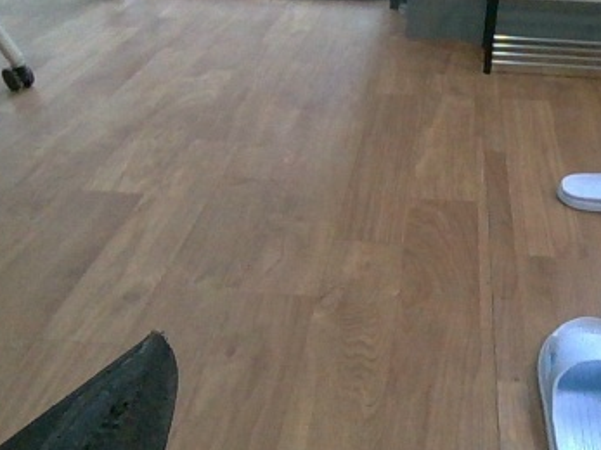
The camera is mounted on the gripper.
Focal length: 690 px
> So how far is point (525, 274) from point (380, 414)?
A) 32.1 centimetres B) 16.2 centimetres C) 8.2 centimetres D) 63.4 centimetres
A
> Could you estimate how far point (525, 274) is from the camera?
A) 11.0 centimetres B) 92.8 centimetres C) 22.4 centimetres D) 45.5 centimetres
B
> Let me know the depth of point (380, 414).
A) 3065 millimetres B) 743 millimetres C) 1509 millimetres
B
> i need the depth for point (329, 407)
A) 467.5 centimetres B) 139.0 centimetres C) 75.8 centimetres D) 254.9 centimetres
C
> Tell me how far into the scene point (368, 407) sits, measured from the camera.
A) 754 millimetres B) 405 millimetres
A
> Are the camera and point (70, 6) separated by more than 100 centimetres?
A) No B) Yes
B
